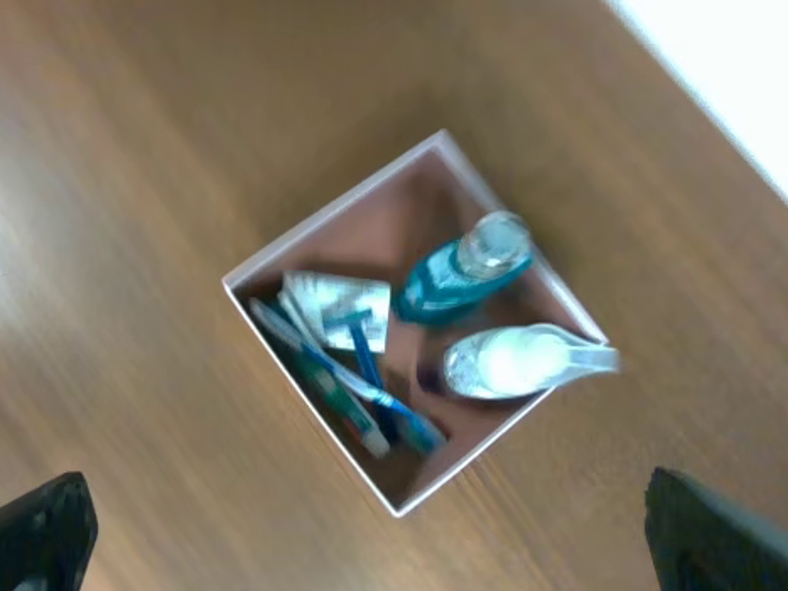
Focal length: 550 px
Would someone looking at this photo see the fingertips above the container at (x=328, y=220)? No
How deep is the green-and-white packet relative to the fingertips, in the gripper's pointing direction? About 32.2cm
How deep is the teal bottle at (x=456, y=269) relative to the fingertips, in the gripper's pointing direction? About 23.8cm
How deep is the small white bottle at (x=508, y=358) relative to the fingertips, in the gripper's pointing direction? About 22.3cm
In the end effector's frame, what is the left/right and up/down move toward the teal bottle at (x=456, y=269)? Right by 5.8cm, down by 4.8cm
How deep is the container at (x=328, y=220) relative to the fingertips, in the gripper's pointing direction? About 30.3cm
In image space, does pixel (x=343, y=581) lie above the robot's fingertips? No
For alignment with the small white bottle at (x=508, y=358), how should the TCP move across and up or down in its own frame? Right by 9.2cm, down by 10.2cm
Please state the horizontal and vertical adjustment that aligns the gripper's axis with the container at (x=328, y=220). Left by 2.3cm, down by 3.7cm
